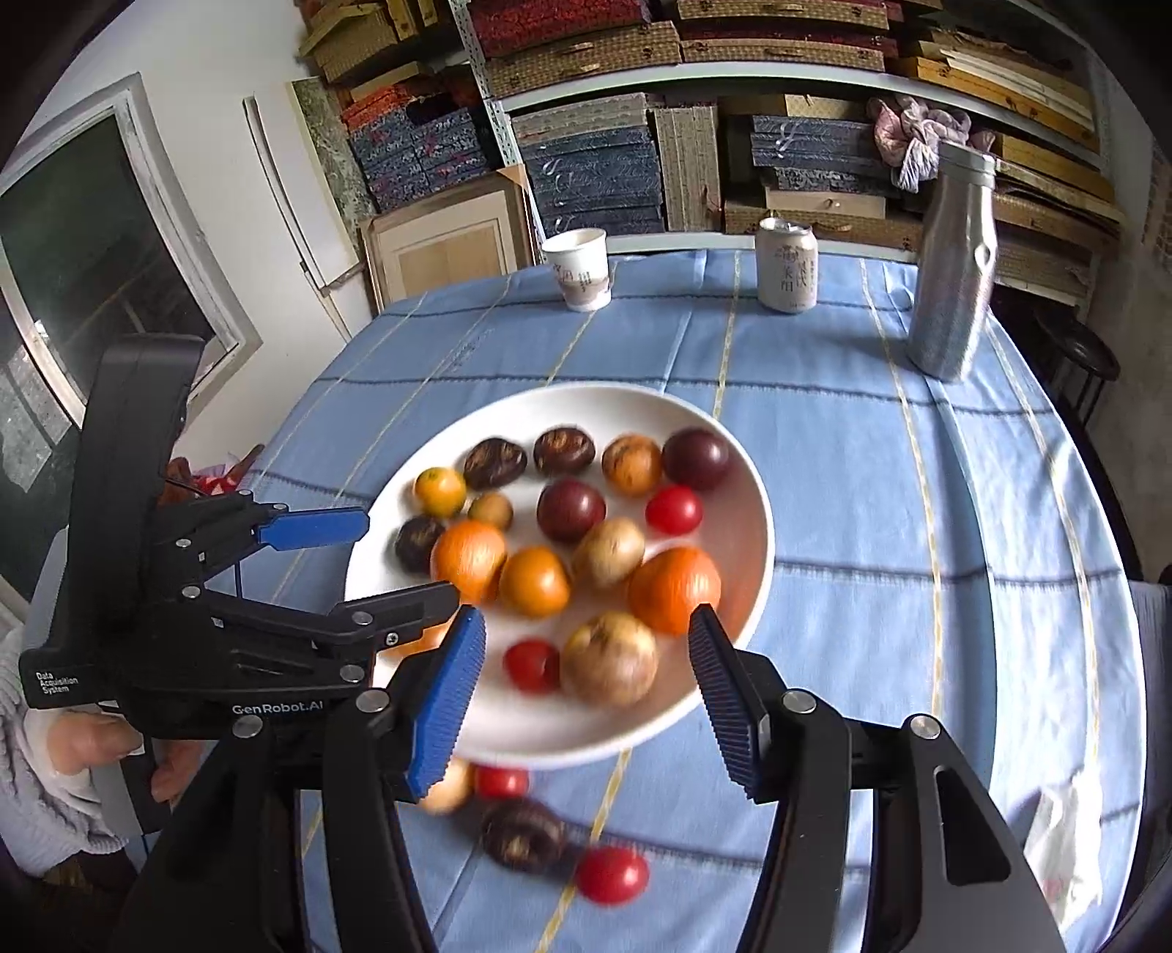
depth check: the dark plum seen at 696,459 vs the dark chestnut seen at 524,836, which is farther the dark plum
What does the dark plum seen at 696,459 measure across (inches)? 1.6 in
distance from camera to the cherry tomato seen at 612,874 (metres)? 0.138 m
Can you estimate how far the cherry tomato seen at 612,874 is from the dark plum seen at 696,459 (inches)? 8.4 in
